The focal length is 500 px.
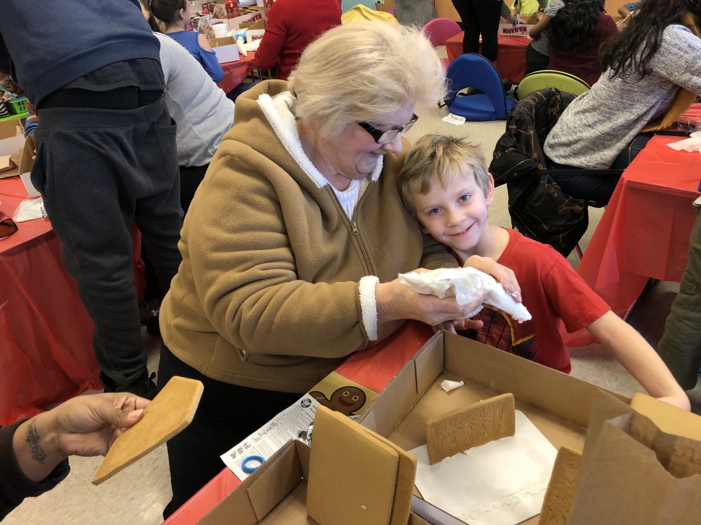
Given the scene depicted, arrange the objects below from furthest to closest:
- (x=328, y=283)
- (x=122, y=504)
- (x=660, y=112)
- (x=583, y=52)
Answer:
1. (x=583, y=52)
2. (x=660, y=112)
3. (x=122, y=504)
4. (x=328, y=283)

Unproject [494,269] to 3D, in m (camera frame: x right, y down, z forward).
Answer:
(0.31, 0.02, 1.06)

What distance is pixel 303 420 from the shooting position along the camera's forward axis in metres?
1.00

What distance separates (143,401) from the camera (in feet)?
3.29

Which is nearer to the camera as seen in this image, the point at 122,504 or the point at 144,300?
the point at 122,504

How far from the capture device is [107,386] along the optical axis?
2.19m

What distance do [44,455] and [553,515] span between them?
0.94 meters

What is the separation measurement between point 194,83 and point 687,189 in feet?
7.20

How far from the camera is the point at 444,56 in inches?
289

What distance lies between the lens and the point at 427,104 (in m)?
1.20

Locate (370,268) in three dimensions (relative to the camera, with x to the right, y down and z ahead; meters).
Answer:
(0.05, 0.01, 1.24)

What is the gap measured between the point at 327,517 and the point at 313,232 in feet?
1.98

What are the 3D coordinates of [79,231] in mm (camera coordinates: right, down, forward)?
(-967, -111, 1766)

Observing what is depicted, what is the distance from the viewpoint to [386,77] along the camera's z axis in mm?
1053

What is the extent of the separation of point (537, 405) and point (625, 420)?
1.80ft

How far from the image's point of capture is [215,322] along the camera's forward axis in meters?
1.10

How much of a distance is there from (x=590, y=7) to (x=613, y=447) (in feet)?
14.1

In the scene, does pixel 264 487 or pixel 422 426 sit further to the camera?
pixel 422 426

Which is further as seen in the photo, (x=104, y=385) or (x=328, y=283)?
(x=104, y=385)

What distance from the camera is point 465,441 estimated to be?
35.1 inches

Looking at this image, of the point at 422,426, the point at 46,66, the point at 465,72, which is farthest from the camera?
the point at 465,72

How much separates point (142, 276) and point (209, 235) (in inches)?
72.2

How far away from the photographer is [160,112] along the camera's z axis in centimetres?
193
